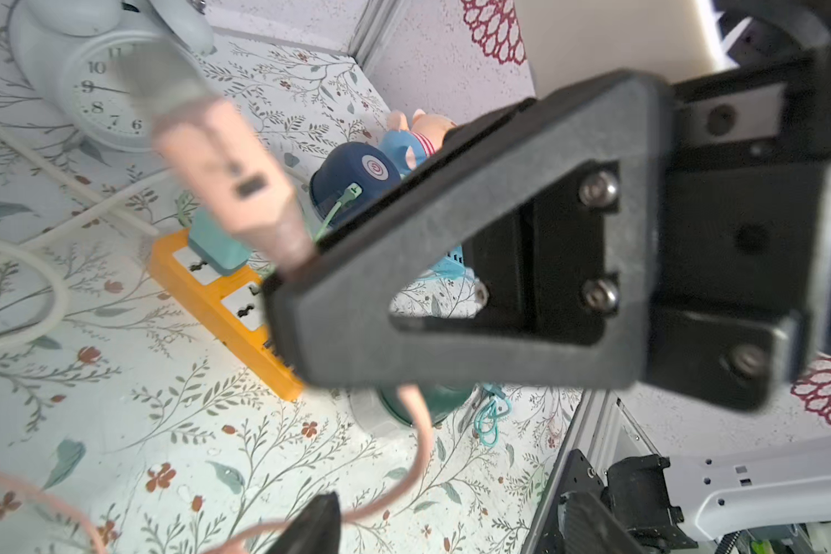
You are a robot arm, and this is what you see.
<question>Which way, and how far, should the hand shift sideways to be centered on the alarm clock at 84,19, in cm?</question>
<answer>Approximately 23.6 cm left.</answer>
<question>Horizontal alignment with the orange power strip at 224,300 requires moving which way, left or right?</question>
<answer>It's left for the orange power strip at 224,300.</answer>
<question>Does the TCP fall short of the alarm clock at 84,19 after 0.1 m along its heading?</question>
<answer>yes</answer>
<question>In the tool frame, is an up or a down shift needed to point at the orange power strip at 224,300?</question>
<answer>It's down in the gripper's frame.</answer>
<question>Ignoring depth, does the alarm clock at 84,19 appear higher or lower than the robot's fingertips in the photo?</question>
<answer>In the photo, the alarm clock at 84,19 appears higher than the robot's fingertips.</answer>
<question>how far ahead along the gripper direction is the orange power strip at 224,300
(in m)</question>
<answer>0.202 m.</answer>
